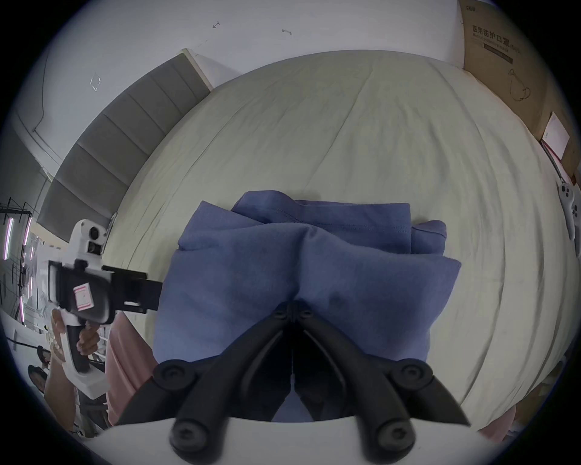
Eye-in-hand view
**the depth at the spot at 297,277 in centimetres? Leave out the unit.**
10.9

**Pick the farther one: the spot at 252,283 or the spot at 155,148.**
spot at 155,148

**At what distance from the camera does the spot at 203,140 appear in centimetres? Leave out the unit.**
32.7

**Distance of the spot at 216,333 from the lens in centimetres? Leave out the unit.**
10.6

**Please tell me the depth of the spot at 426,214 as seen from the camera. Report lengths in centimetres. Leave out the unit.**
12.0

